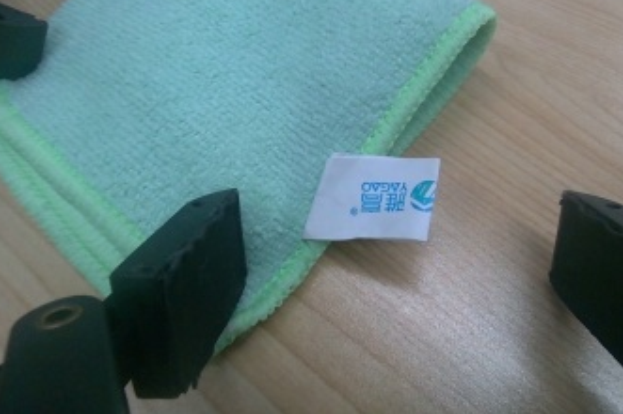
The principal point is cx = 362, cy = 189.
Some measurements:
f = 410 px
Q: quick one: x, y, z of the white tag from the camera in cm? axes x right, y down, z forward.
A: [0.3, 0.1, 8.9]
